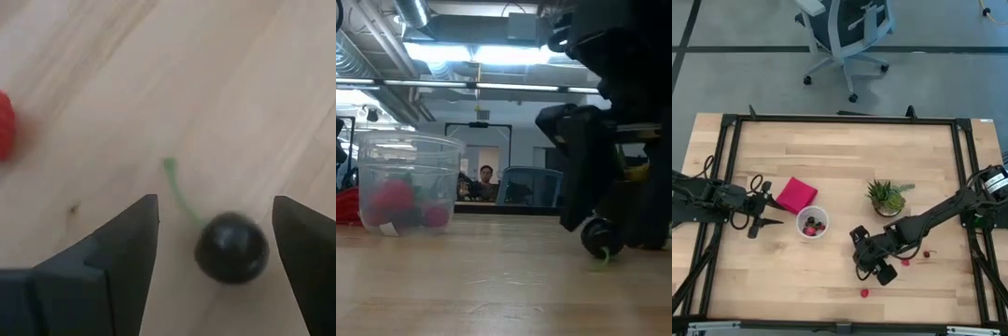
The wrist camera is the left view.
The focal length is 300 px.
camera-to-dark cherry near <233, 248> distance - 11.0 centimeters.
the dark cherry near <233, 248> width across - 2.7 centimeters.
